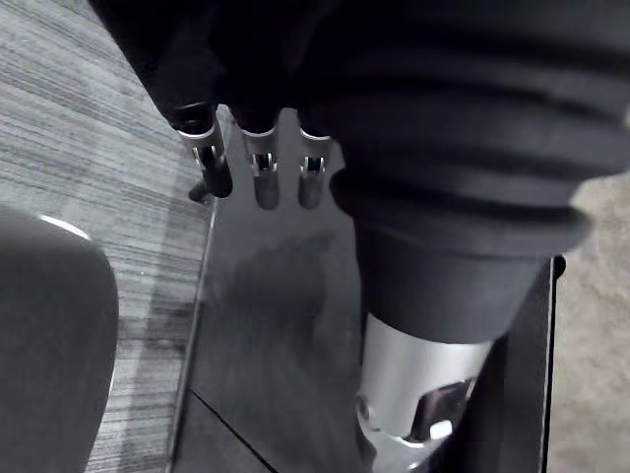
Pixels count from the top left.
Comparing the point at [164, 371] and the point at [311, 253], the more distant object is the point at [164, 371].
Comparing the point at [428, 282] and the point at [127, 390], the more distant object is the point at [127, 390].
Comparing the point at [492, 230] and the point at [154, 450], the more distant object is the point at [154, 450].
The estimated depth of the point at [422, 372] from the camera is 71mm.
